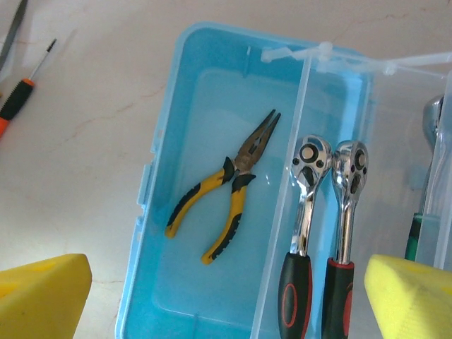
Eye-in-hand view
Input: hey, quick one: which side does the case @ (x=158, y=142) need to scoot toward to be centred horizontally in the picture?
a: right
b: left
Output: a
Input: Which side of the gripper jaws is the ratchet wrenches @ (x=305, y=205) on in the image, right or left?
a: left
b: right
Output: b
Input: Direction in the image for moving the case @ (x=158, y=142) to the pliers @ (x=238, y=203)? Select up or down.
a: up
b: down
Output: b
Input: If the robot moves its gripper to the left, does the gripper head away from the pliers @ (x=238, y=203)?
a: No
b: Yes
Output: b
